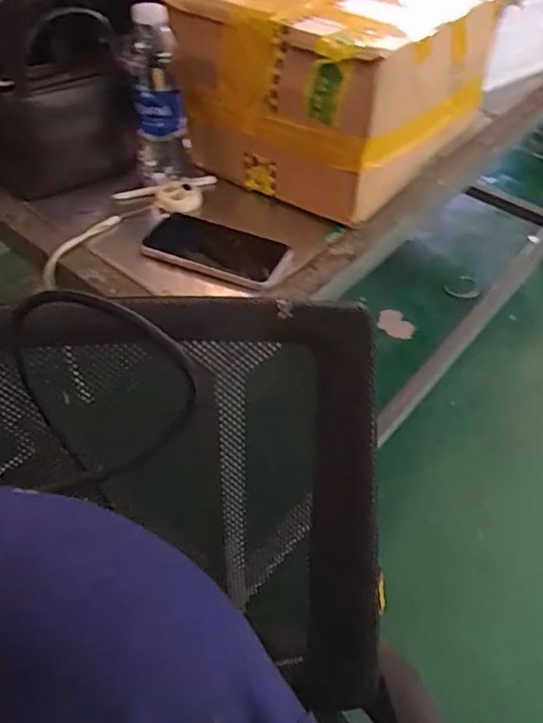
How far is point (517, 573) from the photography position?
1.22 m

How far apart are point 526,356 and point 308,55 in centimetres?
116.1

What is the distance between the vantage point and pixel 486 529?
4.201ft

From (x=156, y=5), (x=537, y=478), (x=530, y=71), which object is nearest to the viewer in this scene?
(x=156, y=5)

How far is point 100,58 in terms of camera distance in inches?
27.79

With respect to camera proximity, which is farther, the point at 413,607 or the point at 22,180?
the point at 413,607

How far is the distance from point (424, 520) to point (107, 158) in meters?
0.98

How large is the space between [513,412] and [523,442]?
0.08 m

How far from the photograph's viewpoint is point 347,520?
370mm

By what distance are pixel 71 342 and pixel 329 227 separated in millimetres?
429

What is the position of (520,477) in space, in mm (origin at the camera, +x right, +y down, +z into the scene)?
(570, 264, 1358)

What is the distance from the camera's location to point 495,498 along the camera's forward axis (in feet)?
4.33

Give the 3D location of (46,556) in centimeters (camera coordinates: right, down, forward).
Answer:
(-5.8, 5.0, 15.9)

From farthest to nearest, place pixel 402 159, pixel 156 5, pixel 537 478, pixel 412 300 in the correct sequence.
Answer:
pixel 412 300 > pixel 537 478 > pixel 402 159 > pixel 156 5

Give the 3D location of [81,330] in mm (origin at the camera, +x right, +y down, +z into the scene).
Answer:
(-110, -19, 345)

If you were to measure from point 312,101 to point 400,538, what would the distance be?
939mm

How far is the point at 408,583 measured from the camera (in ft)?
3.94

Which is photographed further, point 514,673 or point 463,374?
point 463,374

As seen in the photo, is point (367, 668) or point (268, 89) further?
point (268, 89)

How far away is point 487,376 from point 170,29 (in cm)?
114.8

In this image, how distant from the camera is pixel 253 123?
0.69 m

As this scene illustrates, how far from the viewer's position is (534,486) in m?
1.35

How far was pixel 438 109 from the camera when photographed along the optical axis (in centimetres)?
71.2
